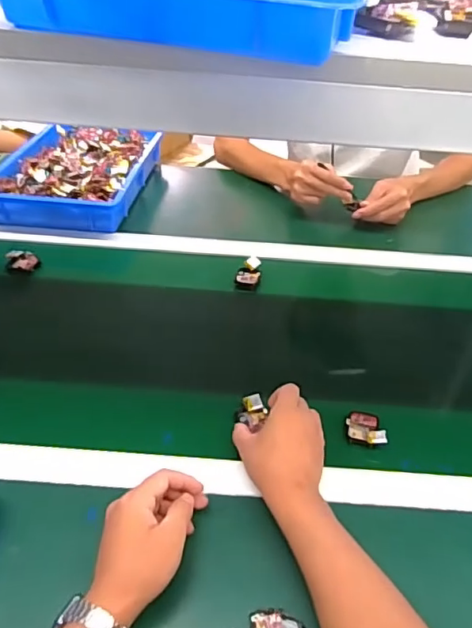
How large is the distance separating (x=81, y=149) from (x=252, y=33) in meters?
0.804

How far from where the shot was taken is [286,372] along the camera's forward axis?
1301 mm

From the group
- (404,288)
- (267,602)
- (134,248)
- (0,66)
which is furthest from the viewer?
(404,288)

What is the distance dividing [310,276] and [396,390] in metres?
0.338

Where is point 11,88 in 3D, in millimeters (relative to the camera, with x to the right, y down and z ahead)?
(-145, -147, 355)

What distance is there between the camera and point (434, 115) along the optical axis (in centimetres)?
32.3

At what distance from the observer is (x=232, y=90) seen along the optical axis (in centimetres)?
32.7

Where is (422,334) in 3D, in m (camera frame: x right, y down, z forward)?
(0.425, 0.046, 1.169)

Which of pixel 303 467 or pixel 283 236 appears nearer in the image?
pixel 303 467

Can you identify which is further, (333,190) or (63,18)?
(333,190)

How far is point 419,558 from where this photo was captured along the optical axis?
48.0 centimetres

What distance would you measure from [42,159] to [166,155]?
1661 mm

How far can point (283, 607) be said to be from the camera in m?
0.454

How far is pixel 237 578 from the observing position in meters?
0.475

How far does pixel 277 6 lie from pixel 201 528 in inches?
17.23

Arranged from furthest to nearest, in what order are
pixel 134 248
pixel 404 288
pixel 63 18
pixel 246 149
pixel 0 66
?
pixel 404 288, pixel 246 149, pixel 134 248, pixel 0 66, pixel 63 18

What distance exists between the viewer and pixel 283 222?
40.14 inches

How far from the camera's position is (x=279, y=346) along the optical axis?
129.6 cm

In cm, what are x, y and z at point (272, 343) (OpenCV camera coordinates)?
(9.2, 7.1, 129.6)

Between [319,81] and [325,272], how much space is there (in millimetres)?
960

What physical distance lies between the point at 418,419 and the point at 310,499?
1.095ft

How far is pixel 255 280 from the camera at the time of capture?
2.641 ft

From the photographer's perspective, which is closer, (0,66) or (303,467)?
(0,66)
